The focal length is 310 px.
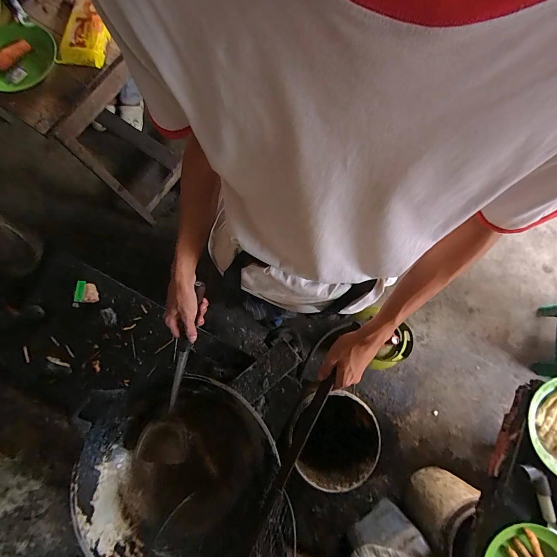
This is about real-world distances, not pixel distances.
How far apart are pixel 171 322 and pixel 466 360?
148.5cm

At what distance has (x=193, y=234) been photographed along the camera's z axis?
0.529 metres

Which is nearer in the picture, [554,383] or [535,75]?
[535,75]

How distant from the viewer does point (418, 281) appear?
47.3 centimetres

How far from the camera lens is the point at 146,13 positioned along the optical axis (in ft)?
0.661

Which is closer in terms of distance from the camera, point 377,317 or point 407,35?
point 407,35

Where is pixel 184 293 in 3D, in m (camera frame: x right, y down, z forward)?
(-0.172, 0.026, 0.557)

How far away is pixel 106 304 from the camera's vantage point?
970 mm

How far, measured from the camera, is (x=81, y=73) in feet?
2.587

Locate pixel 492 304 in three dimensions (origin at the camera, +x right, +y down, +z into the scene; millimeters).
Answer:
(1074, 131, 1590)

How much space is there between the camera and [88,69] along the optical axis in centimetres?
79.1

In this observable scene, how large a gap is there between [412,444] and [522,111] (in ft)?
5.232

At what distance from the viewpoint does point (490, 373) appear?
1.513 metres

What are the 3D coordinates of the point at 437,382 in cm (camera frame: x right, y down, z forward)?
(75.5, 49.7, 150.2)

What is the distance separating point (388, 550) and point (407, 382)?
64.3 centimetres

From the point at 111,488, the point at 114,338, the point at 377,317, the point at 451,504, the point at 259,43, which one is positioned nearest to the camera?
the point at 259,43

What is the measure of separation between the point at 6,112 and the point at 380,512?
8.253 ft

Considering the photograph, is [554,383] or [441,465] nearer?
[554,383]

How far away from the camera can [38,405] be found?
4.133 ft

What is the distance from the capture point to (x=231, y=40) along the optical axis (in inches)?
7.84

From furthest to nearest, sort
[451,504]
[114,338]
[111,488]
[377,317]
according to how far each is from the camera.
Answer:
[451,504]
[114,338]
[111,488]
[377,317]

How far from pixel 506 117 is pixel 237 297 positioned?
1.358m

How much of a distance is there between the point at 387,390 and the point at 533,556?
820 mm
